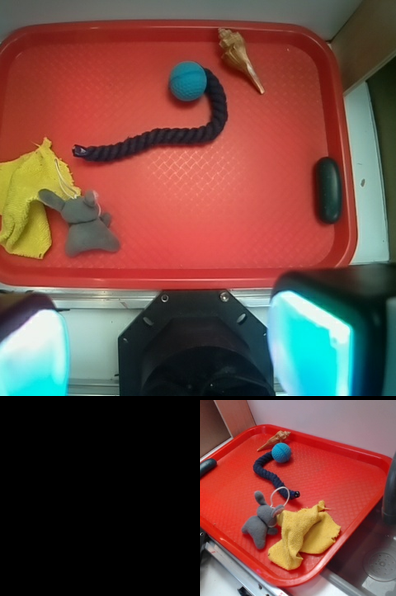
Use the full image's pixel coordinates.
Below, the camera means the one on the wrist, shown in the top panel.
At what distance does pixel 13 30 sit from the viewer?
29.0 centimetres

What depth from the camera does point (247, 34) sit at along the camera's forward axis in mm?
328

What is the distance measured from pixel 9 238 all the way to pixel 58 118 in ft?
0.46

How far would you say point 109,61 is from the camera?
1.000 feet

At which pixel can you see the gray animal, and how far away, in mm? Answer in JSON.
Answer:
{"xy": [84, 223], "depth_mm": 249}

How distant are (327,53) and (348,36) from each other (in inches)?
1.46

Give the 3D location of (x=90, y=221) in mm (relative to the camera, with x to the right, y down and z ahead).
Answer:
(-102, 22, 251)

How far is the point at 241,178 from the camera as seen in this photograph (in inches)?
12.05

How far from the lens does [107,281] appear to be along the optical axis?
0.864 ft

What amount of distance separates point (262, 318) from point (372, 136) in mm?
266

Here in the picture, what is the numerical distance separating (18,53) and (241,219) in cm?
32.5

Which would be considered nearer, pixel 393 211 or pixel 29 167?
pixel 29 167

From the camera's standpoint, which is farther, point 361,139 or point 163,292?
point 361,139

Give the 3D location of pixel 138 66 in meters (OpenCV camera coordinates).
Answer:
(-0.068, -0.153, 0.308)

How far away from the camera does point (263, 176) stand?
310 millimetres

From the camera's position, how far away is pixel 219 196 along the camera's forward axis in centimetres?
30.1

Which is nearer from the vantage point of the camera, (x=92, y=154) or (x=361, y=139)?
(x=92, y=154)

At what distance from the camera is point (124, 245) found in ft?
0.93
